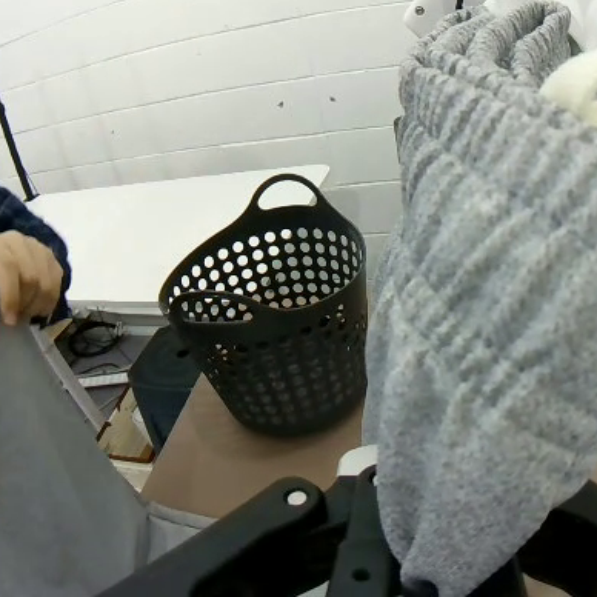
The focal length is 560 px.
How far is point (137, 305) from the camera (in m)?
0.96
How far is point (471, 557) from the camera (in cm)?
6.9
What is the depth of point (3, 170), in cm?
204.0
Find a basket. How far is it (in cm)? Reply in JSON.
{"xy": [291, 342], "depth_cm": 54.1}
